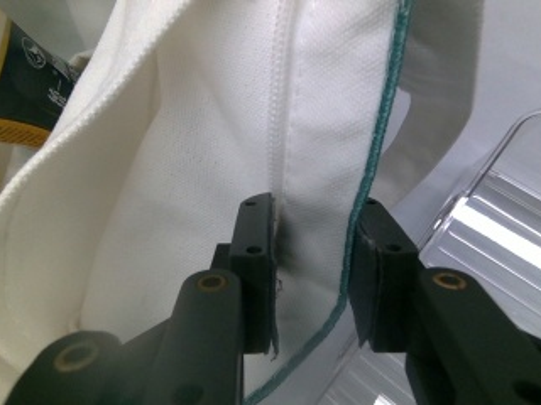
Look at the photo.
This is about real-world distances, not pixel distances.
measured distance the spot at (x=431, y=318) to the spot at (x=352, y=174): 0.036 m
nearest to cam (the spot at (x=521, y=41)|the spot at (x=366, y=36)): the spot at (x=366, y=36)
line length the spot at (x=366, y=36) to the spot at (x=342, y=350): 0.172 m
